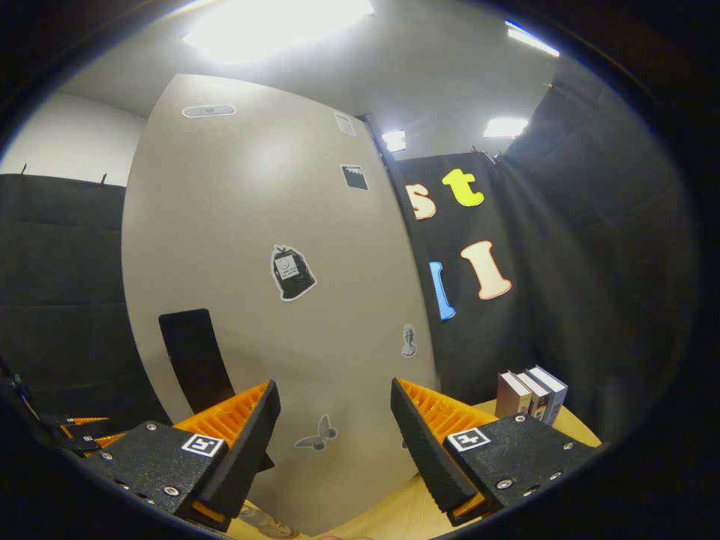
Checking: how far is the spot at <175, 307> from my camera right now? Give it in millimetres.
I'd estimate 118 millimetres.
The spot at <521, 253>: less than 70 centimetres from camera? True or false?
False.
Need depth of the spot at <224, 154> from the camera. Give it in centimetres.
Its depth is about 16.8 centimetres.
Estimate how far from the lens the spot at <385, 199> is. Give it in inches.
Estimated at 14.0 inches.
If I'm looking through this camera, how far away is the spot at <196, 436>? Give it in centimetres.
Somewhere near 5.3 centimetres.
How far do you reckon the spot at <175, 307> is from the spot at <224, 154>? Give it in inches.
About 6.2 inches, straight-line.
